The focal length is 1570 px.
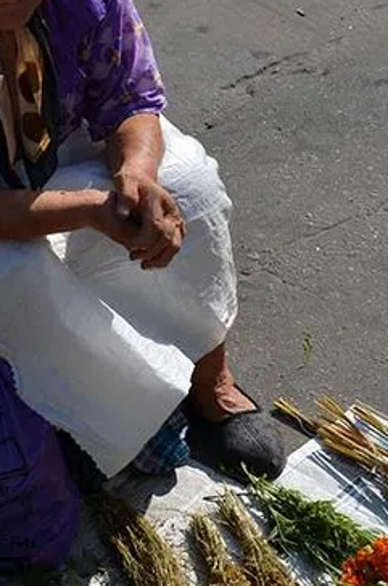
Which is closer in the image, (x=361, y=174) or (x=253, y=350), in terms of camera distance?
(x=253, y=350)

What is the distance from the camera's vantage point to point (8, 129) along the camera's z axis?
8.86ft

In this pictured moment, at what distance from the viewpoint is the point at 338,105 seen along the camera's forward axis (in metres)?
4.28

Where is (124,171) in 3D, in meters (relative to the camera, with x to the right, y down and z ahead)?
(-0.12, -0.21, 2.74)

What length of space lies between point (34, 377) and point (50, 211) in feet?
0.94

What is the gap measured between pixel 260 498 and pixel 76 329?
20.0 inches

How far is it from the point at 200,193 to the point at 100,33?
0.34 metres

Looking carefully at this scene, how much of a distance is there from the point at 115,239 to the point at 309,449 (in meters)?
0.68

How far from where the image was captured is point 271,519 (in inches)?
112

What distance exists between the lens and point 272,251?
3688mm

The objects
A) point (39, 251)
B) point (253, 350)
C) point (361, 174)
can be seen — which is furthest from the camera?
point (361, 174)

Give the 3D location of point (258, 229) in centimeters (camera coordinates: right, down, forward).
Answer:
(15, -15, 376)

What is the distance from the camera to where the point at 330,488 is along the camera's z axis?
2.97 meters

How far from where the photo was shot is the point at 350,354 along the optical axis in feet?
11.1

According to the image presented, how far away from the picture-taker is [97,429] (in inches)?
106

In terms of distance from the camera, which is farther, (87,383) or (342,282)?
(342,282)

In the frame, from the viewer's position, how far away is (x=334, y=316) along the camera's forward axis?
3.49 m

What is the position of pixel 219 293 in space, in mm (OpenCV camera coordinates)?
(48, 1, 2947)

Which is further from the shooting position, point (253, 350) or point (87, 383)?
point (253, 350)

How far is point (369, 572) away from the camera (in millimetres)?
2584

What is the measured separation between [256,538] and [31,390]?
483mm

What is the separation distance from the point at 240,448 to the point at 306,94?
1.60 m

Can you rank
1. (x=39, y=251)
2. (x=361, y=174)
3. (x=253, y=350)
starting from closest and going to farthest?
(x=39, y=251) → (x=253, y=350) → (x=361, y=174)
